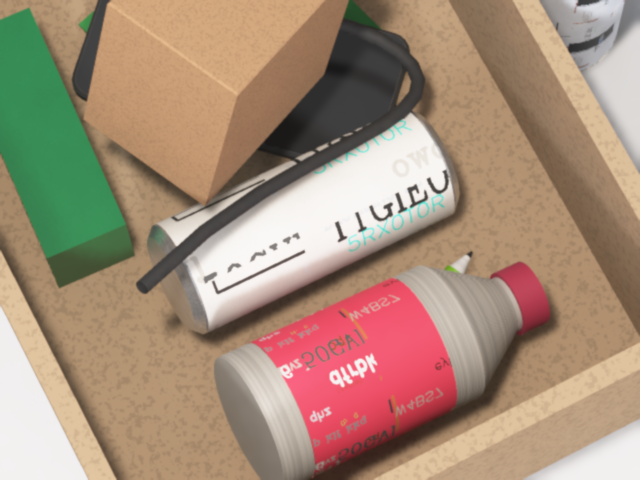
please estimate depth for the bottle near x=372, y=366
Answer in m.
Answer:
That's 1.19 metres.
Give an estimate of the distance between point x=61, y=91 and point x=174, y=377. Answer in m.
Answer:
I'd say 0.14 metres.
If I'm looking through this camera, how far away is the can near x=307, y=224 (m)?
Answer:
The depth is 1.23 metres.
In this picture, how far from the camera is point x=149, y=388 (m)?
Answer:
Roughly 1.27 metres.
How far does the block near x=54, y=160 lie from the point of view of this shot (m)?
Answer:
Estimated at 1.25 metres.
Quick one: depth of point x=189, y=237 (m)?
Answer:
It's about 1.18 metres away.
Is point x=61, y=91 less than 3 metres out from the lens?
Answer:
yes
